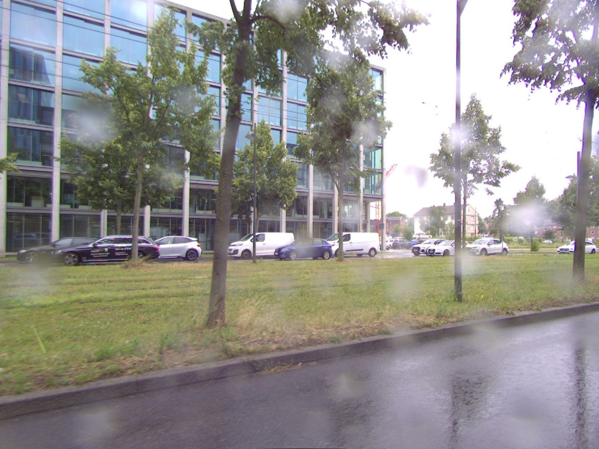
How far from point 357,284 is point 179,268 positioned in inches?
277

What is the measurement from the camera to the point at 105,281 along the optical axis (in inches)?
374

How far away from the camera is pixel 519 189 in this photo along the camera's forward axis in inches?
1990

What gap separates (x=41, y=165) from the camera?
32739mm

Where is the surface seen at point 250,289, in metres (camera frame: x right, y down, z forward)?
(-1.12, 1.42, 8.47)

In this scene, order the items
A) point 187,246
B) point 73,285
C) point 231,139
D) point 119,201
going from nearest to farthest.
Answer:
point 231,139, point 73,285, point 187,246, point 119,201

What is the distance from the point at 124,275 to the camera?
35.5 ft

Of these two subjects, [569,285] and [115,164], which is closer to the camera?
[569,285]

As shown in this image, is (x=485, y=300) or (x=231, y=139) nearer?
(x=231, y=139)

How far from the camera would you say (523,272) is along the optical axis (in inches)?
518

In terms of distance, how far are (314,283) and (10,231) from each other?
35148mm

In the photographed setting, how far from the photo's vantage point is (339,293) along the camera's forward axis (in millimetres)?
8308

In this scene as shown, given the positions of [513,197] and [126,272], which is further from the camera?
[513,197]

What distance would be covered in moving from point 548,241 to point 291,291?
79.6 meters

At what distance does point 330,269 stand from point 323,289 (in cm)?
445

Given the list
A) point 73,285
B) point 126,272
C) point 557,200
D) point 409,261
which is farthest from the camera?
point 557,200

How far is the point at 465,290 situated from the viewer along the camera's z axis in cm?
804

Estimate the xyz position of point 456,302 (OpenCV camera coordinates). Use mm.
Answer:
(3020, 1429, 7008)

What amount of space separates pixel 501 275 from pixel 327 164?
33.3 ft

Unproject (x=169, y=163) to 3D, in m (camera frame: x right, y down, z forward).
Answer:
(-5.60, -2.53, 16.01)

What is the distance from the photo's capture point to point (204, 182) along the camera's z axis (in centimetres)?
3963

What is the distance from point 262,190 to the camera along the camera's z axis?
97.4ft

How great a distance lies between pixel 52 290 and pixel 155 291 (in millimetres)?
2411
